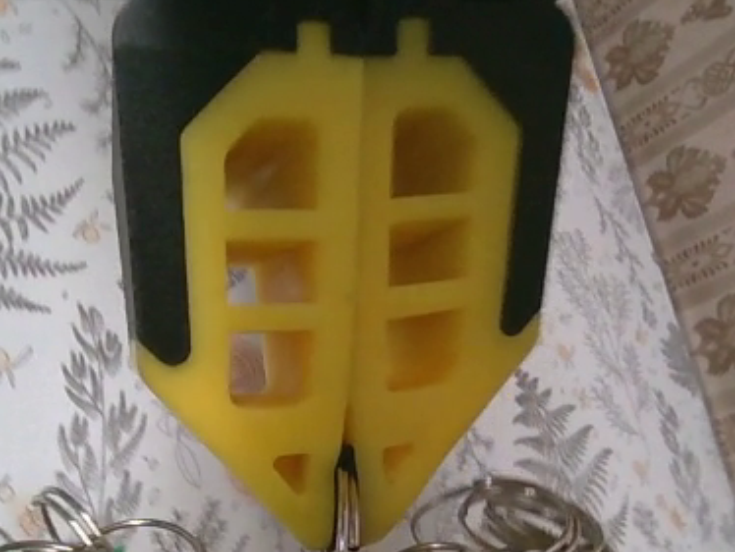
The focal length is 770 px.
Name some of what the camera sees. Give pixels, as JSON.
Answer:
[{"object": "keyring", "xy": [344, 551]}]

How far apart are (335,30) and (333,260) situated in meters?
0.025

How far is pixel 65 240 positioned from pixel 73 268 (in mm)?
13

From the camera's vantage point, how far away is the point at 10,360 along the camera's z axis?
11.36 inches

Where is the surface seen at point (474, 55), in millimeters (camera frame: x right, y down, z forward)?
(12, -24, 88)

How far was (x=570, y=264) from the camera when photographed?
558 millimetres

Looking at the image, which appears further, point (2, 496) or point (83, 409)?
point (83, 409)

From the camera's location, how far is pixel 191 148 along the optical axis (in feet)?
0.262

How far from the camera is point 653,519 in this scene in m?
0.489

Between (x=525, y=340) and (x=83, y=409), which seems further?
(x=83, y=409)

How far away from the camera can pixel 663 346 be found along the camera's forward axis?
1.923ft

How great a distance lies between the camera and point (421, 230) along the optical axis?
9.5cm

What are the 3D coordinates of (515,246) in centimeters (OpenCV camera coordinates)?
(1.8, -0.3, 9.6)

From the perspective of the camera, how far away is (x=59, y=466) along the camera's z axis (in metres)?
0.282

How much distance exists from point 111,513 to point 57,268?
106 mm

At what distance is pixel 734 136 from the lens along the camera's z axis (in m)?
0.652

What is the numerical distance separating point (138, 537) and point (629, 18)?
669mm

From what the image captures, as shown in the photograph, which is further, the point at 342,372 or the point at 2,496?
the point at 2,496
